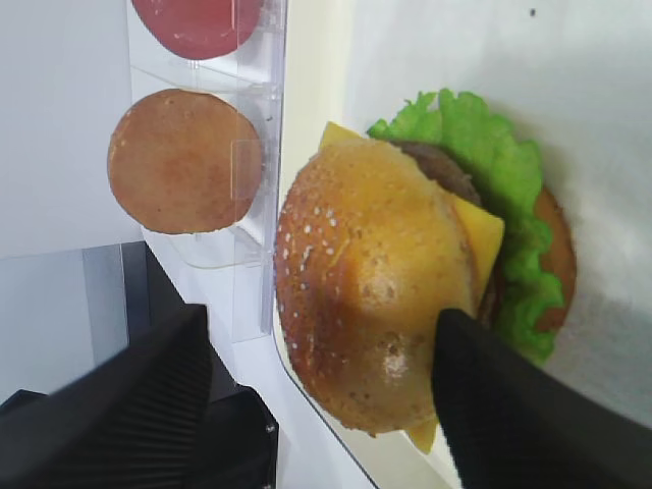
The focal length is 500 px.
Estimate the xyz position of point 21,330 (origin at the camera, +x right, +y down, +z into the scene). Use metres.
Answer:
(-0.734, 0.242, 1.200)

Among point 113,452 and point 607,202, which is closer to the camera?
point 113,452

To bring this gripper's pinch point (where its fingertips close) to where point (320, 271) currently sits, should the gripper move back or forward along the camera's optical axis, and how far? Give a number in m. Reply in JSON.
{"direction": "forward", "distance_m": 0.026}

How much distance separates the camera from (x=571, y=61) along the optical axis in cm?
15.0

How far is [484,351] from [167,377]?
59 mm

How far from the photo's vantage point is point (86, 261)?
1.21 metres

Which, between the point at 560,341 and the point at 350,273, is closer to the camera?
the point at 350,273

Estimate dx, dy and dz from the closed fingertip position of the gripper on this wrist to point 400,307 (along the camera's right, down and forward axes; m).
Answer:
(0.020, -0.004, 0.010)

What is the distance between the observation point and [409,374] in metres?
0.14

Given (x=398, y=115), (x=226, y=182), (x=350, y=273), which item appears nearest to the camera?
(x=350, y=273)

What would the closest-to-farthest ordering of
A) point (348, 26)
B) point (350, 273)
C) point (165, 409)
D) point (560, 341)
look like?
point (165, 409), point (350, 273), point (560, 341), point (348, 26)

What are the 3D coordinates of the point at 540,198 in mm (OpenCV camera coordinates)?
(65, -10, 154)

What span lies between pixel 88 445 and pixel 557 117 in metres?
0.15

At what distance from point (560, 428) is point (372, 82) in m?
0.19

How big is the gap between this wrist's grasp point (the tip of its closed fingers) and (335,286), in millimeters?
23

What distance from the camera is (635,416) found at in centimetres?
14.6

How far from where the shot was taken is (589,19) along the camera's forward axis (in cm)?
14.4

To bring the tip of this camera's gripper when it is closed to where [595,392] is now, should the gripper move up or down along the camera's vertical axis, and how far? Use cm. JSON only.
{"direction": "down", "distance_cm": 2.6}

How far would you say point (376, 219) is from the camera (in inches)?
5.40

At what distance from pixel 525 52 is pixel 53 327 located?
1.34 metres

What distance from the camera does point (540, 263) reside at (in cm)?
14.3

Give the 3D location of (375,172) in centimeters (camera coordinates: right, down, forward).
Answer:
(1.4, -1.6, 14.5)

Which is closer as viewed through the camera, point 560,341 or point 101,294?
point 560,341

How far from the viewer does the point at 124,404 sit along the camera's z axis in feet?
0.24

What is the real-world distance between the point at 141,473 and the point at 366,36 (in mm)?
202

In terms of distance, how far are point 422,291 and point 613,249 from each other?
61mm

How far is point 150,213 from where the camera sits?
0.32 metres
